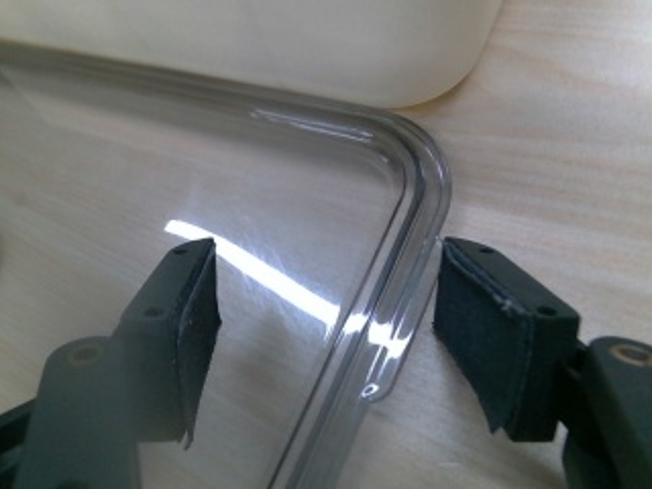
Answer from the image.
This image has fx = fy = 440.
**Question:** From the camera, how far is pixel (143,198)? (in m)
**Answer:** 0.147 meters

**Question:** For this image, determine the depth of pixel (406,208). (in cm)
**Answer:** 12.8 centimeters

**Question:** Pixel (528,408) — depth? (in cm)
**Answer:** 7.2 centimeters

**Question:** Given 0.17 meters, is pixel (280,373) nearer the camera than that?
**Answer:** yes

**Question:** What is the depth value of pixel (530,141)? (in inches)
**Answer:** 5.2 inches

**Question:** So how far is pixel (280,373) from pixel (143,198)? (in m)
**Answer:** 0.078 meters

